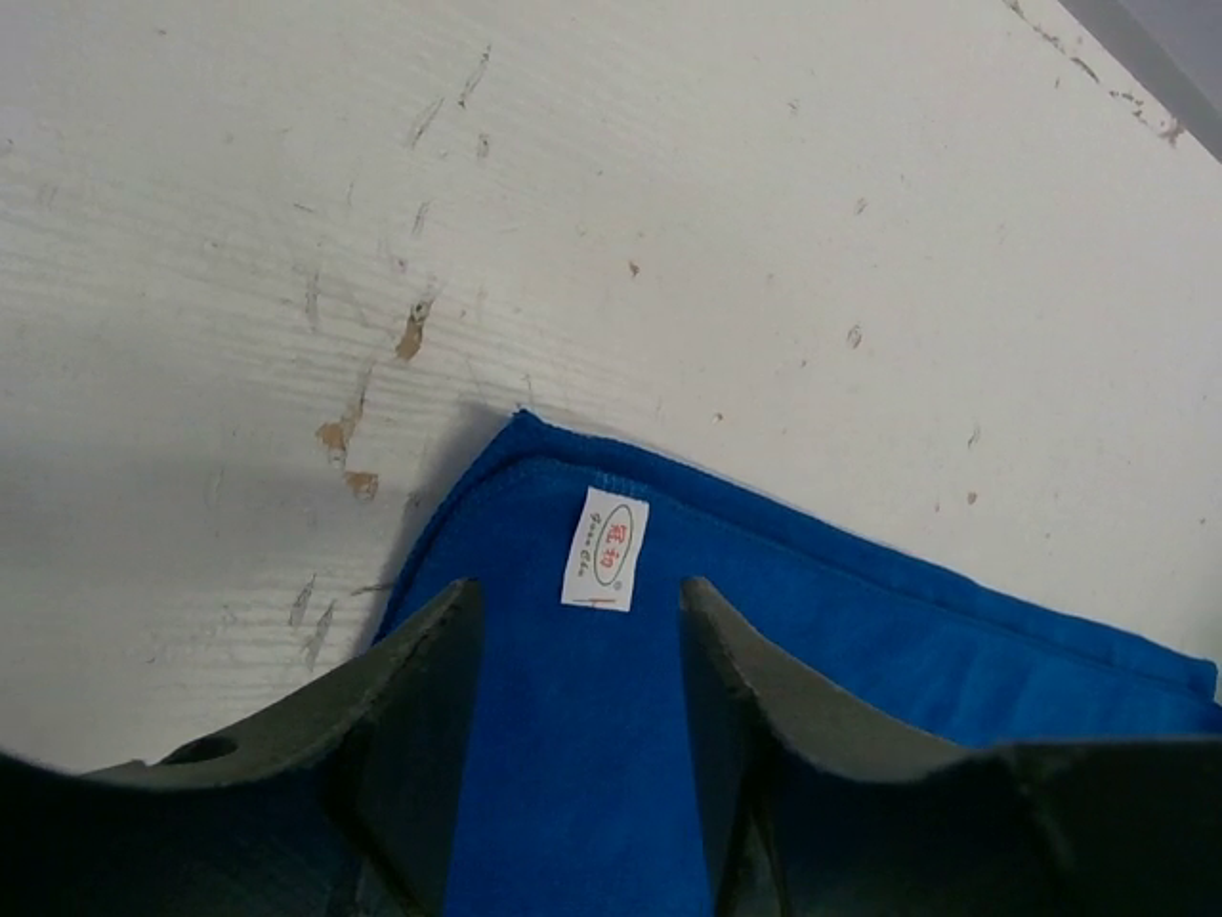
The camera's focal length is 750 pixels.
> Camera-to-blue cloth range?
Along the camera's viewing axis, the blue cloth is 24.2 cm out.
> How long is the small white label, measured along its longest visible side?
Measured end to end, the small white label is approximately 3.5 cm.
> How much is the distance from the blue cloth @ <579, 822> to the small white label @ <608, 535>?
The real-world distance between the blue cloth @ <579, 822> and the small white label @ <608, 535> is approximately 9.6 cm.
